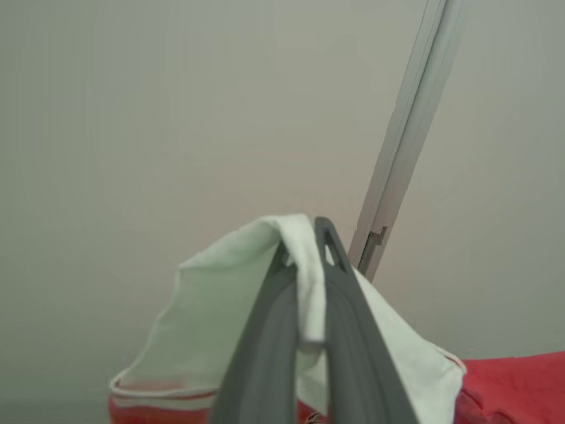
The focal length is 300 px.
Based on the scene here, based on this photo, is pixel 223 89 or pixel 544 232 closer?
pixel 223 89

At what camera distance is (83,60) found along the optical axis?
0.339 m

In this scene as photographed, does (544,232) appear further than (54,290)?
Yes

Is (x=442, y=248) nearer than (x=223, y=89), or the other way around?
(x=223, y=89)

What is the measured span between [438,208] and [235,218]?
1.056 ft

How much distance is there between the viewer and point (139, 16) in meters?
0.333

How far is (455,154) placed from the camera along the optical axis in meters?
0.442

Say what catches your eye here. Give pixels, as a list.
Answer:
- white sleeve (213, 314)

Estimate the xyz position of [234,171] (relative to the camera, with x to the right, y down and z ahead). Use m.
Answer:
(-0.060, -0.053, 0.400)

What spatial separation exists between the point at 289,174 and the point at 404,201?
0.626 ft

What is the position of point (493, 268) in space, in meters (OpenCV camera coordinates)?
(0.398, 0.107, 0.527)

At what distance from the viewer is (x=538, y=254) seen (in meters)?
0.535

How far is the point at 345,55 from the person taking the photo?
37.6 centimetres

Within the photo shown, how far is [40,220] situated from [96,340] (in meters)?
0.183

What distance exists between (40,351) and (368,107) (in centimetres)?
56.4

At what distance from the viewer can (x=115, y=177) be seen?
1.254 ft

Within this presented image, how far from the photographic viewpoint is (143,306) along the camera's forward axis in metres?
0.443

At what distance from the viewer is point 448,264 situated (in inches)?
20.01
